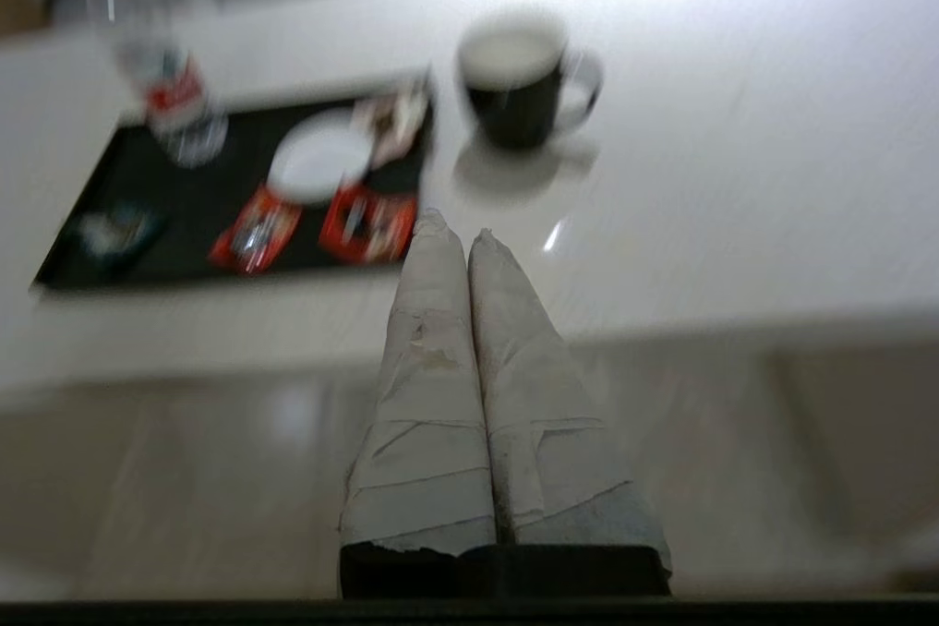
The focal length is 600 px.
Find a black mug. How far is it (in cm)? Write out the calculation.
Position in the image: (516, 64)
Edge pixels: (471, 107), (568, 52)
Size in pixels = sqrt((568 - 471)^2 + (107 - 52)^2) = 112 px
Actual size ≈ 8.0 cm
Depth = focal length * actual size / size in pixels = 600 * 8.0 / 112 = 42.9 cm
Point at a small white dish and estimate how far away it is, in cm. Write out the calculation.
Position in the image: (323, 151)
Edge pixels: (277, 196), (357, 128)
Size in pixels = sqrt((357 - 277)^2 + (196 - 128)^2) = 105 px
Actual size ≈ 9.7 cm
Depth = focal length * actual size / size in pixels = 600 * 9.7 / 105 = 55.4 cm
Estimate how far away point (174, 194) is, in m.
0.547
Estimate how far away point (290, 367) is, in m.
0.431
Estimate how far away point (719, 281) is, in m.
0.413
